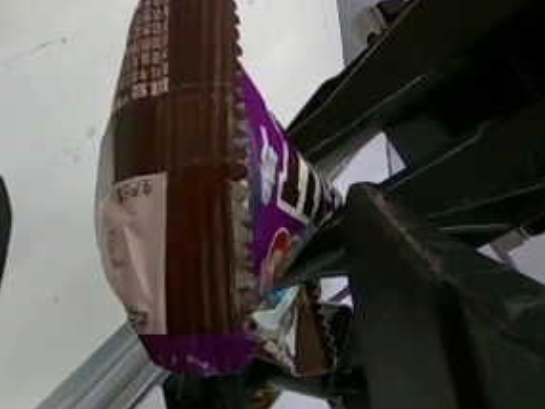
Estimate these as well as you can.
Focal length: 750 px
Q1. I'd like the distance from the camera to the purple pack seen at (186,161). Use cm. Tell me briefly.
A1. Close to 13.1 centimetres.

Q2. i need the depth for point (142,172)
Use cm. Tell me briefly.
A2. Its depth is about 13.3 centimetres.

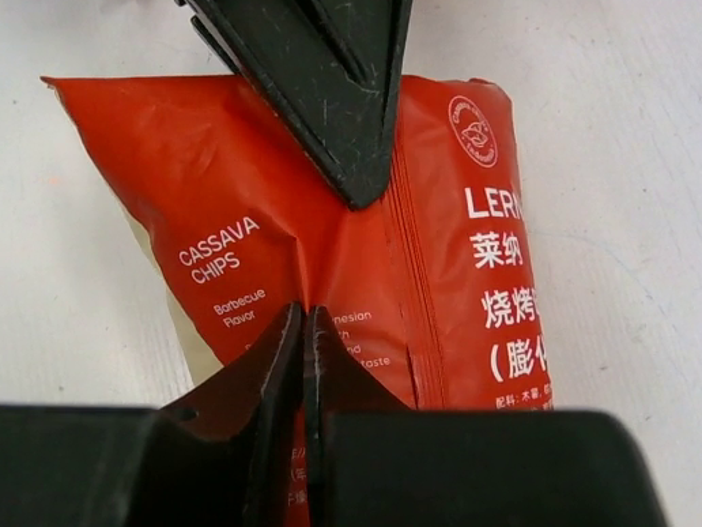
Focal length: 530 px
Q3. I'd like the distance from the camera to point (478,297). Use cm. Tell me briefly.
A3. Close to 16.7 centimetres.

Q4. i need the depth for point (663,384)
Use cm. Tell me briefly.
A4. Its depth is about 26.9 centimetres.

